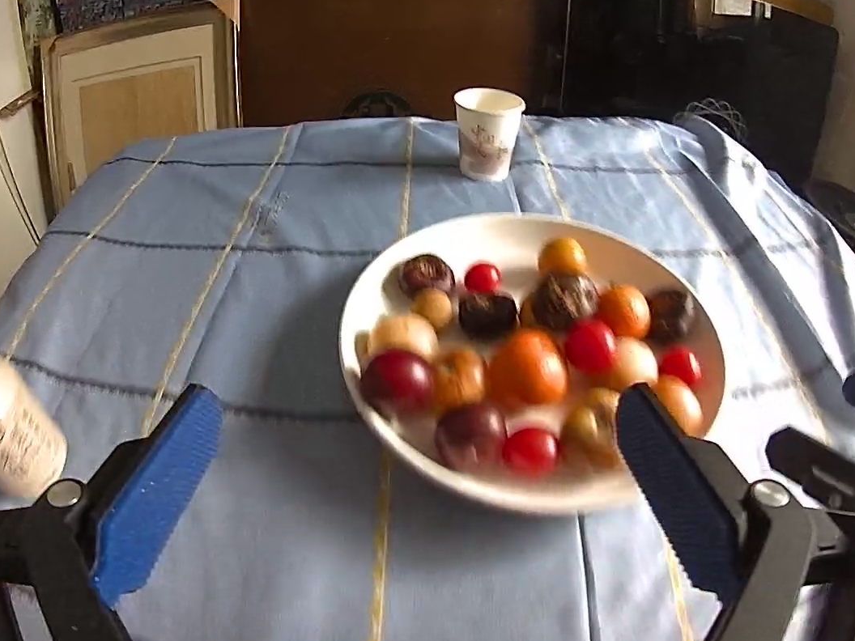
Query: Would turning the camera left swing it toward or away from the blue cloth at pixel 210,258?
Result: toward
Query: Say someone nudges the blue cloth at pixel 210,258 straight toward the middle of the picture. Would it slide right or left?
Result: right
